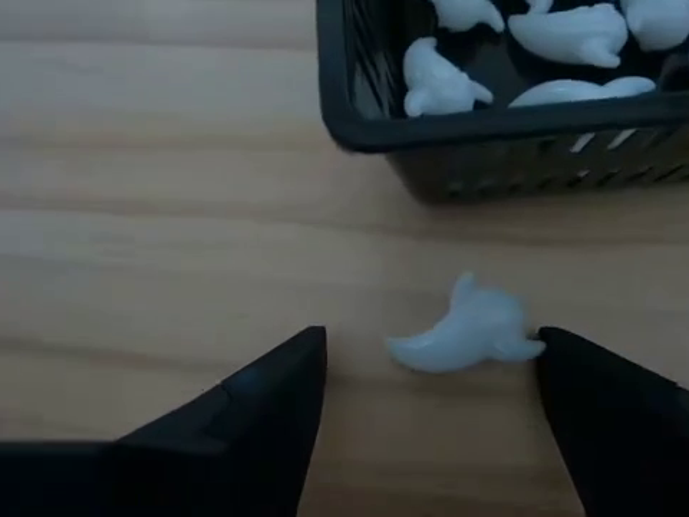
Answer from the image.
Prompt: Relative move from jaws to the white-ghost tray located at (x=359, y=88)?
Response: left: 1.6 centimeters, up: 5.5 centimeters, back: 1.1 centimeters

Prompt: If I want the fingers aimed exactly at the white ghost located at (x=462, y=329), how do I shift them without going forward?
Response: right: 0.6 centimeters, up: 0.3 centimeters

